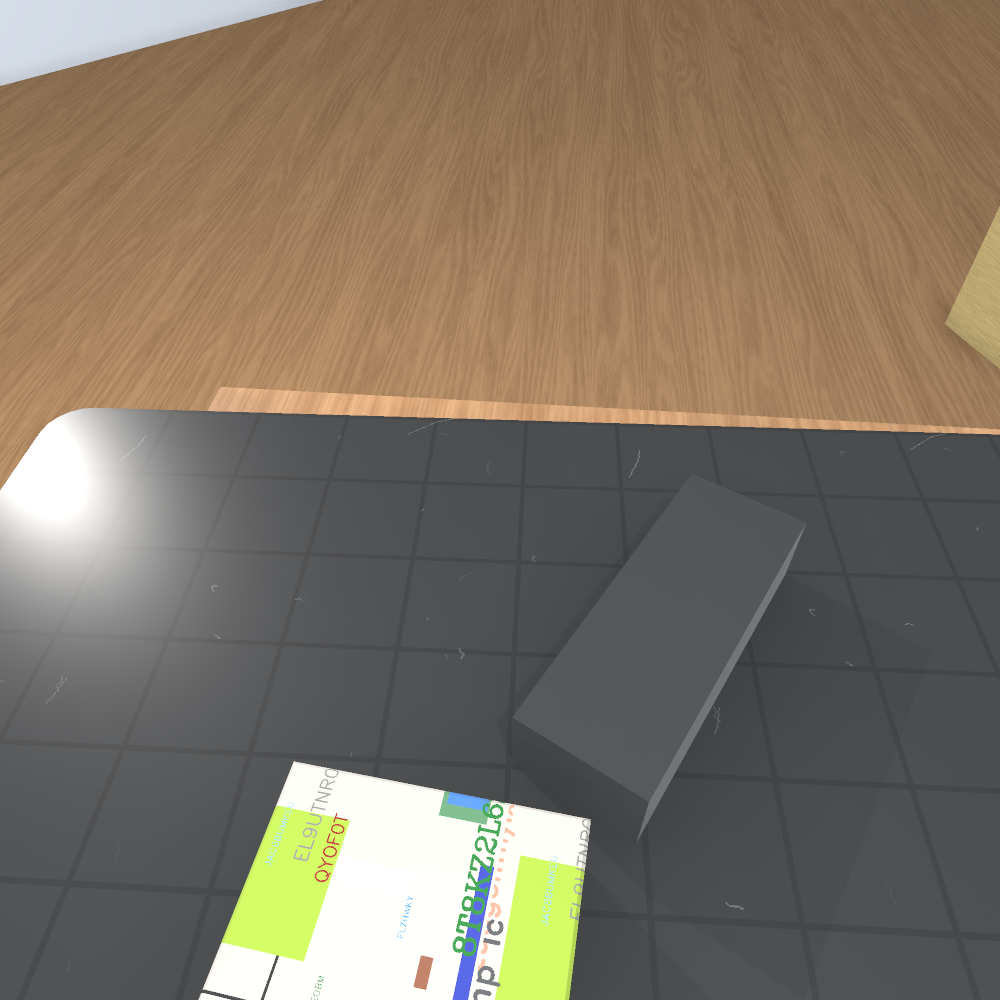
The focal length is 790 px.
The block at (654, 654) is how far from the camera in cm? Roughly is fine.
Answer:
About 21cm
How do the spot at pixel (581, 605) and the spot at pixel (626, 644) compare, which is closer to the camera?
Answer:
The spot at pixel (626, 644)
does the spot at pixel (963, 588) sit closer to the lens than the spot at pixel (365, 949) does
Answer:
Nope
